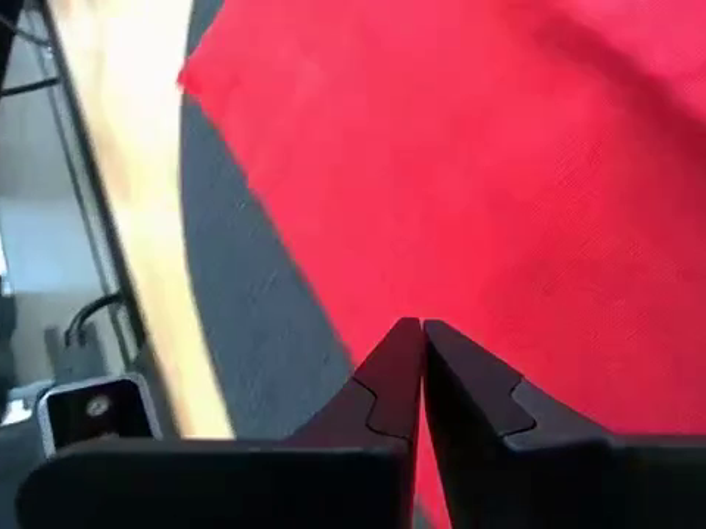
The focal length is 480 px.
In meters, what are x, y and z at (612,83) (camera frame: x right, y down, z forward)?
(0.056, -0.039, 0.098)

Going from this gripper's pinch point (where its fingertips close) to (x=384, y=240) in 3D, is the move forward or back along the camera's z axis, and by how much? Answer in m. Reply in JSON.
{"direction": "forward", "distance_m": 0.035}

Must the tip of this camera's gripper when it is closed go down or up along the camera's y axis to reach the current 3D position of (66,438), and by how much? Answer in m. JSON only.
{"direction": "down", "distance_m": 0.057}

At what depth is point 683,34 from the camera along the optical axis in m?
0.09

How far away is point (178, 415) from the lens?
0.24m

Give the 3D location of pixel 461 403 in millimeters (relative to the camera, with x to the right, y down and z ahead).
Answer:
(17, 21, 72)

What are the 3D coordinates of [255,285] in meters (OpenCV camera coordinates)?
(-0.038, 0.008, 0.190)

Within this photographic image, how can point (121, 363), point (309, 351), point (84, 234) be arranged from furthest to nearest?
point (84, 234) > point (121, 363) > point (309, 351)

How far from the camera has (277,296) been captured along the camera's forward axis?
0.18 m

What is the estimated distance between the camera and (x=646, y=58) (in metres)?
0.09

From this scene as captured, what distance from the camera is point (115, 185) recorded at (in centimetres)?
29.9

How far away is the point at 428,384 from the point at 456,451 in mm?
18

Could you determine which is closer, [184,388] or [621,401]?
[621,401]

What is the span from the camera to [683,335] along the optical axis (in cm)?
9.0

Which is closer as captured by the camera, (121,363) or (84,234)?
(121,363)

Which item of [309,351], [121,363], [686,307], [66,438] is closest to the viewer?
[686,307]

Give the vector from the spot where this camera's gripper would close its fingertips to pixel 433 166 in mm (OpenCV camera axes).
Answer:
(4, -46, 23)

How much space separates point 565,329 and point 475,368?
40mm

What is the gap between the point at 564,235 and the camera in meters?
0.11

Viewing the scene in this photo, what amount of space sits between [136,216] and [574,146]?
24.4 cm

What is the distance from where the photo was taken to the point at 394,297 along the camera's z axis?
141mm

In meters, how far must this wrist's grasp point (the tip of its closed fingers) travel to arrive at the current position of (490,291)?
0.02

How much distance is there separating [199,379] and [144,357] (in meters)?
0.05

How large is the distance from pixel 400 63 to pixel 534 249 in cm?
6.8

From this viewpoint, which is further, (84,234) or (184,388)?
(84,234)

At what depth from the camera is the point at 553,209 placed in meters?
0.11

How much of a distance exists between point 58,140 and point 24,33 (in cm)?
16.4
